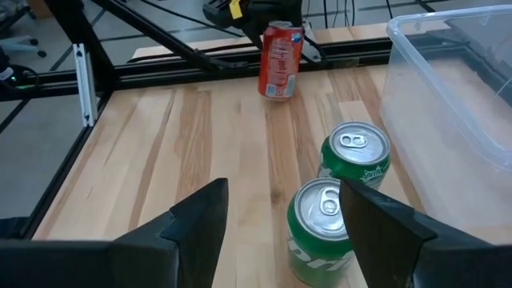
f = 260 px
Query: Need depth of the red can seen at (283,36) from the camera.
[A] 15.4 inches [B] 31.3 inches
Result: A
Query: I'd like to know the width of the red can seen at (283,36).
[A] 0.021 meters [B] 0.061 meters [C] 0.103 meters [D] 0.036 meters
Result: B
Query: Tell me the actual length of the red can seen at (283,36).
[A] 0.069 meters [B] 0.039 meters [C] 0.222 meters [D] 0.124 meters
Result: D
